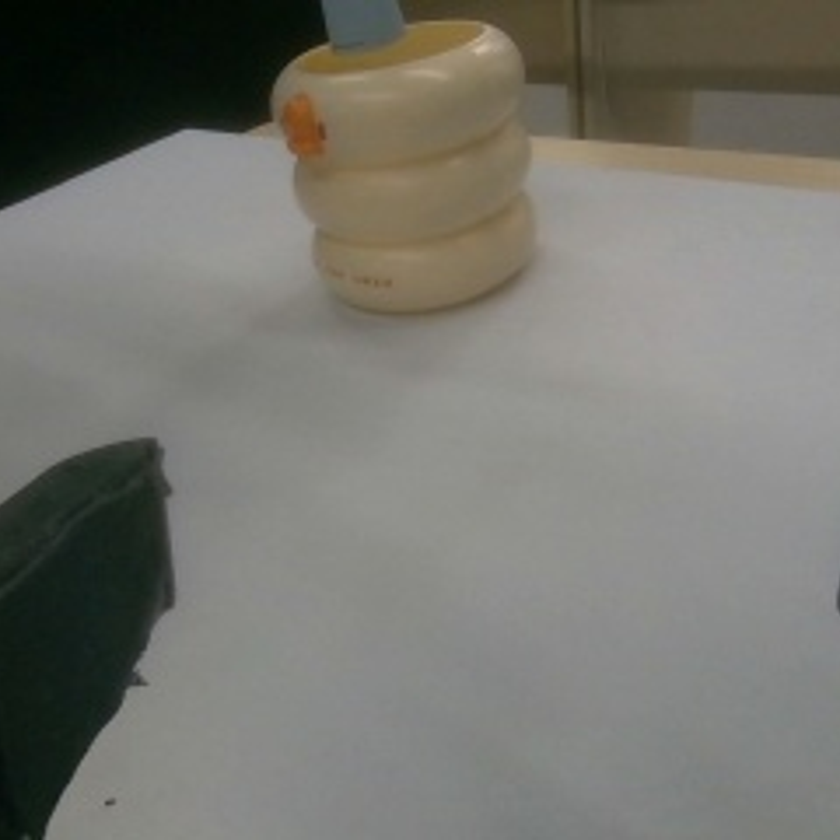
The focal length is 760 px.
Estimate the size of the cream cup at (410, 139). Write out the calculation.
True size ≈ 11.4 cm
Opposite edges: (388, 43), (450, 305)
Size in pixels = √((450 − 388)² + (305 − 43)²) = 269 px
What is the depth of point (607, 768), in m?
0.17
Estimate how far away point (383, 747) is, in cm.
17.6
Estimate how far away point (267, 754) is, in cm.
17.9
